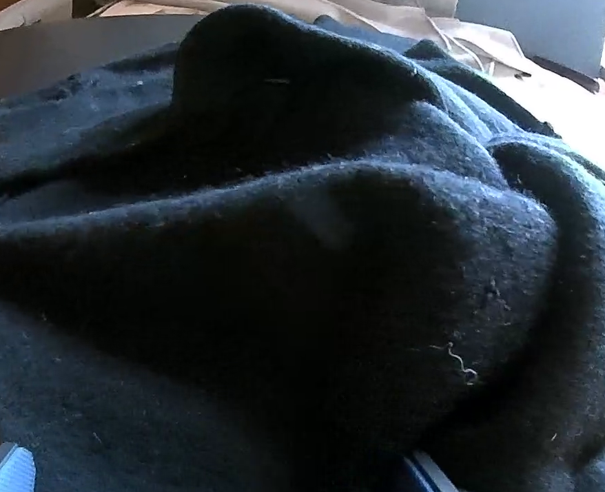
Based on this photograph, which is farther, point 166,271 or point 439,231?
point 166,271

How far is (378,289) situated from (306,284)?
1.9 cm

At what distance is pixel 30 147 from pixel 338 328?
0.171 meters

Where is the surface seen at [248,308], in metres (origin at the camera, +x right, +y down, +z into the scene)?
(-0.014, 0.017, 0.112)

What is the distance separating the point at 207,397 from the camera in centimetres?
11.1

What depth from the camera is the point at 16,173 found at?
15.9 cm

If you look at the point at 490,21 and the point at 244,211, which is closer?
the point at 244,211

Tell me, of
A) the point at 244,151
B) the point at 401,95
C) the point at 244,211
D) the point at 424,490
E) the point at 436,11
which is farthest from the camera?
the point at 436,11

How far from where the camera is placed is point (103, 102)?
8.26 inches

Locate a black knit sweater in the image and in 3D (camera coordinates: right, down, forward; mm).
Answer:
(275, 264), at (-7, 5, 105)

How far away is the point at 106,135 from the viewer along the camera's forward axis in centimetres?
17.6

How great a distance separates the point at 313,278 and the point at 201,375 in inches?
1.74

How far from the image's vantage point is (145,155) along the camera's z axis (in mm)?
174

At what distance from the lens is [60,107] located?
20.3 cm

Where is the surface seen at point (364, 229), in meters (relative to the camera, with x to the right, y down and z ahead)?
(0.014, -0.004, 0.096)

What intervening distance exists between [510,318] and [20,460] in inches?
4.88

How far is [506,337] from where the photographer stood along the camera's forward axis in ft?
0.296

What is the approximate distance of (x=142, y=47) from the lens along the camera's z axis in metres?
0.337
